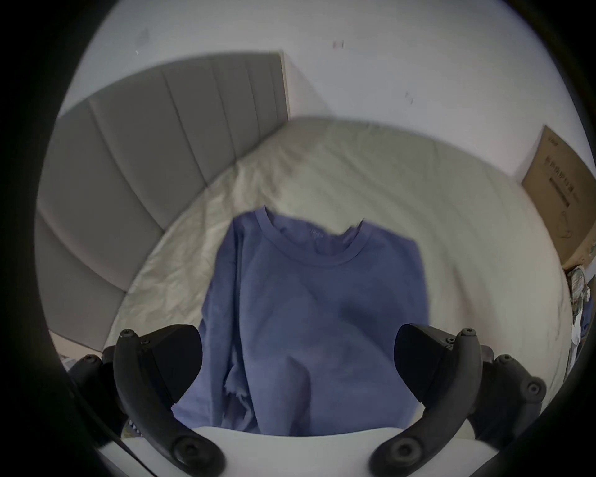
**distance the spot at (217, 319) and the spot at (401, 180)
(Unit: millimetres)**
428

**Am I right that the spot at (233, 156) is closer to the camera than the spot at (205, 223), or not? (Y/N)**
N.

**which one is more distant the spot at (327, 139) or the spot at (401, 180)**
spot at (327, 139)

**What is the depth value of the spot at (219, 349)? (Unit: millimetres)**
161

**Does the camera see the spot at (217, 319) from a shorter distance than the spot at (209, 135)? (Y/N)**
Y.

**Measure the straight-line distance from the spot at (205, 223) to the spot at (327, 139). (Unit: millimetres)**
419

**If you stretched a string from the spot at (233, 156) straight to the spot at (219, 349), how long would it be? (Unit: millimetres)**
495

